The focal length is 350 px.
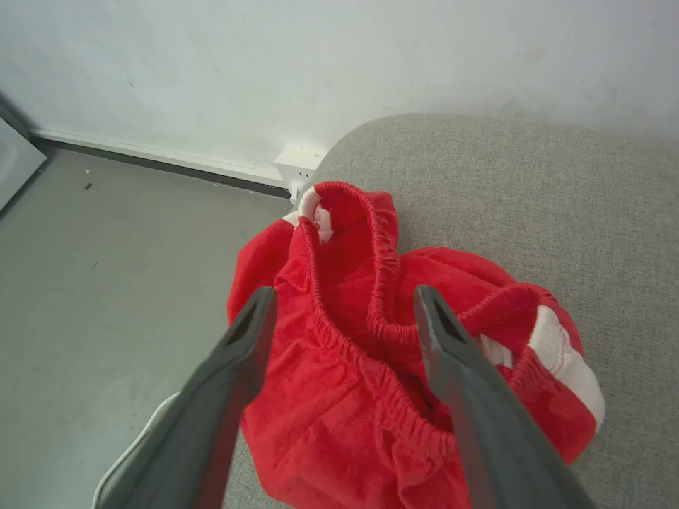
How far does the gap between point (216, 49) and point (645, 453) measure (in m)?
0.638

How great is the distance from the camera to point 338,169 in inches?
12.77

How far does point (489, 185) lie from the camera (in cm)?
26.3

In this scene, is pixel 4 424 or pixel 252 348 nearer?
pixel 252 348

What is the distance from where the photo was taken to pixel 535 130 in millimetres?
283

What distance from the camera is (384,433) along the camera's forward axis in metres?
0.143

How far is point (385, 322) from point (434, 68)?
1.208ft

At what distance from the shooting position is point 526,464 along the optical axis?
0.054 meters

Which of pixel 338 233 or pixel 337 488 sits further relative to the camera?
pixel 338 233

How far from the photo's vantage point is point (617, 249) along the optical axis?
8.28 inches

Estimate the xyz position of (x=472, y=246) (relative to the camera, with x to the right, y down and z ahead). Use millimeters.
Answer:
(93, -5, 238)

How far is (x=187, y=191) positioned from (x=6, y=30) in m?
0.460

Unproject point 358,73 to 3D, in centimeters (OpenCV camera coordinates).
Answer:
(2.5, -24.7, 46.3)

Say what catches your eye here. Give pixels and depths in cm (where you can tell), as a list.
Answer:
- dark baseboard [156,160]
- scuffed white wall [402,57]: 41.0 cm
- small white box [297,157]
- grey floor [49,283]: 76.5 cm

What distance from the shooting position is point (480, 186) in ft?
0.867

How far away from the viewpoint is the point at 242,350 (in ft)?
0.275

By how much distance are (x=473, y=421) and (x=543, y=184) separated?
0.794 ft
